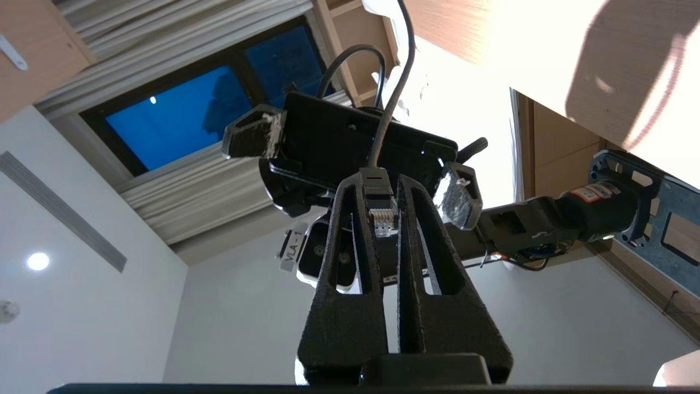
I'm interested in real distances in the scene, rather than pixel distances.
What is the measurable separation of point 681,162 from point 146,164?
132.22 inches

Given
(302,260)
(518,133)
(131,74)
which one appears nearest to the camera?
(302,260)

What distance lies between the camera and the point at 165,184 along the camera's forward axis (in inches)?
116.69

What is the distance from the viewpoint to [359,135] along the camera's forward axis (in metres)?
0.226

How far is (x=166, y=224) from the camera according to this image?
3156mm

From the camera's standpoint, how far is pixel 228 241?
10.527ft

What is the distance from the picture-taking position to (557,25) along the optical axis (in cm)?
45.2

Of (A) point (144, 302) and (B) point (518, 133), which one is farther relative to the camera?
(A) point (144, 302)

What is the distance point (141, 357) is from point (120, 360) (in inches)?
6.97

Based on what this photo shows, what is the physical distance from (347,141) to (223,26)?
2.636 metres

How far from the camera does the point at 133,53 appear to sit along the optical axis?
7.745ft

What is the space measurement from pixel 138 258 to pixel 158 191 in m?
0.578

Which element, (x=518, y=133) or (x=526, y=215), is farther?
(x=518, y=133)

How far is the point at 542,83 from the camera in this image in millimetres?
533

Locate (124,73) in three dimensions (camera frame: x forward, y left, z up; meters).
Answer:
(2.446, 1.569, 0.870)

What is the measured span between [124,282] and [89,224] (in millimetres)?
479

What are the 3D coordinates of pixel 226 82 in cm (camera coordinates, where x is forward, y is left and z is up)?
(273.8, 96.1, 90.1)

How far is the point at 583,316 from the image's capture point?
1.824 meters

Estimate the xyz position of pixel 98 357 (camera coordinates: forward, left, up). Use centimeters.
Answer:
(206.3, 147.9, -93.7)

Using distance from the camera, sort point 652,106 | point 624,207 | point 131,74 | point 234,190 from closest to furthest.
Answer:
point 652,106 → point 624,207 → point 131,74 → point 234,190

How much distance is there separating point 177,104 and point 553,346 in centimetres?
299.6

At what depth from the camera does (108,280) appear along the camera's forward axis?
2393 mm

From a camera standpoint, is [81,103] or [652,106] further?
[81,103]
